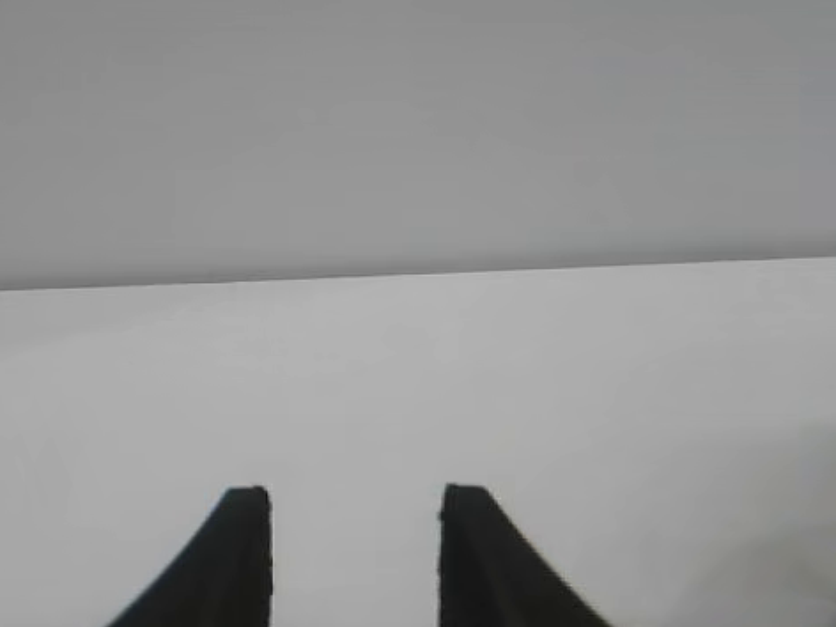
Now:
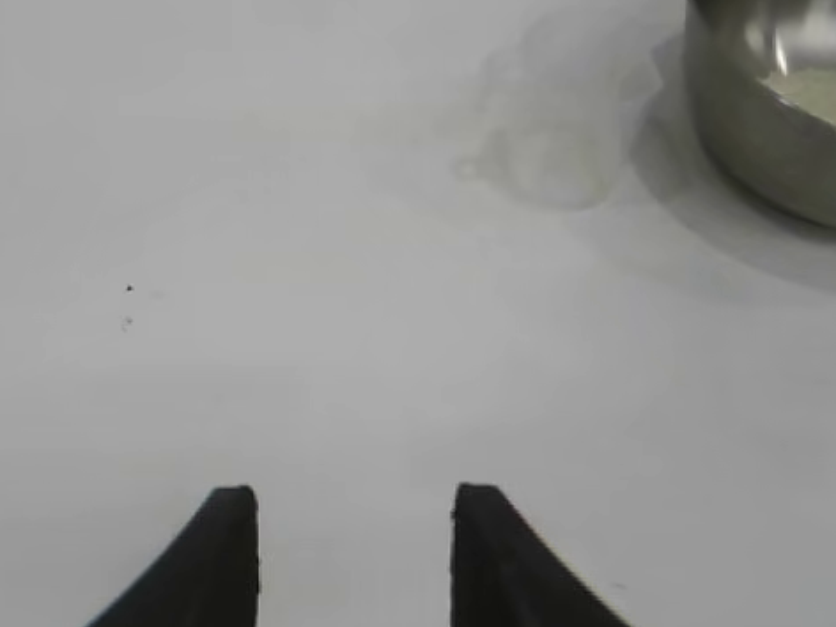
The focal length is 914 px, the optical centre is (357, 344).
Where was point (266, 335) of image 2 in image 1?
out of view
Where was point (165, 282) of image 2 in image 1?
out of view
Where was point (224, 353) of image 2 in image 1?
out of view
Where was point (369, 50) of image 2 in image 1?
[333, 602]
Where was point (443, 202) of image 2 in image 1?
out of view
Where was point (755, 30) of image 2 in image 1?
out of view
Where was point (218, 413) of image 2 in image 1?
out of view
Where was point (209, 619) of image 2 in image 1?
on the gripper
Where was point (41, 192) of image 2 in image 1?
out of view
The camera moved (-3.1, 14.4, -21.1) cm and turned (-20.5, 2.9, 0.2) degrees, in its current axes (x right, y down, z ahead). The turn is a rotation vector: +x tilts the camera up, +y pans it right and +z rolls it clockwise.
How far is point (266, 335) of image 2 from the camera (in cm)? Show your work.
In image 1: out of view, so can't triangulate
Depth by eye ≈ 41.5 cm
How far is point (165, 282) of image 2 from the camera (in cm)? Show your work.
In image 1: out of view, so can't triangulate
Depth by eye ≈ 42.9 cm
